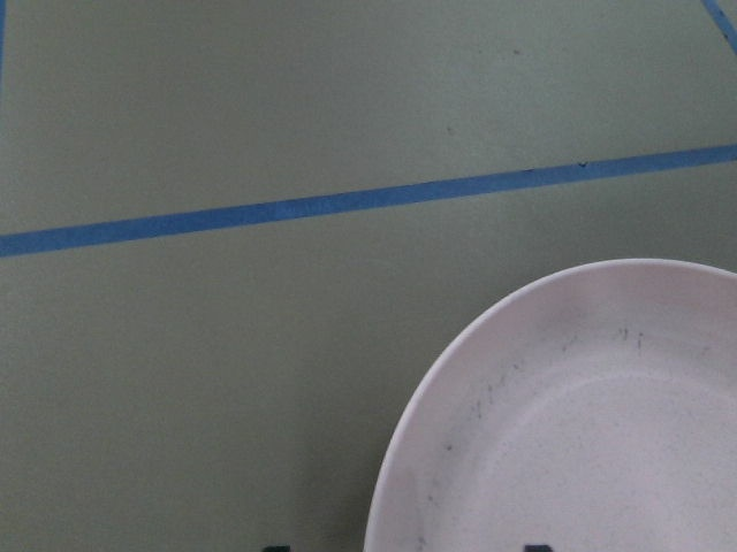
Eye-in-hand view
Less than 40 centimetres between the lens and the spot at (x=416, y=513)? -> Yes
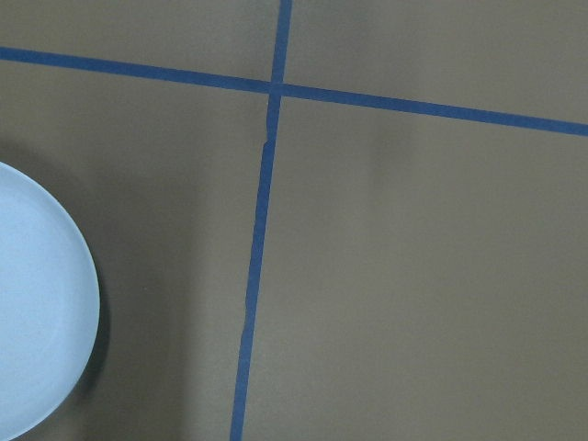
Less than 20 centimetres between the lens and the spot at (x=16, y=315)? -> No
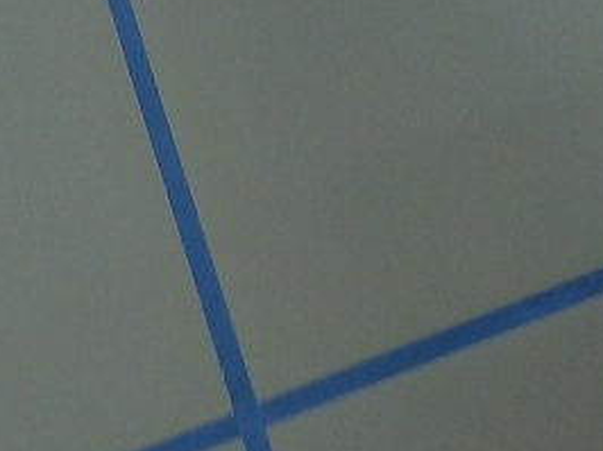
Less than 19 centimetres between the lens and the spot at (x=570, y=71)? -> No
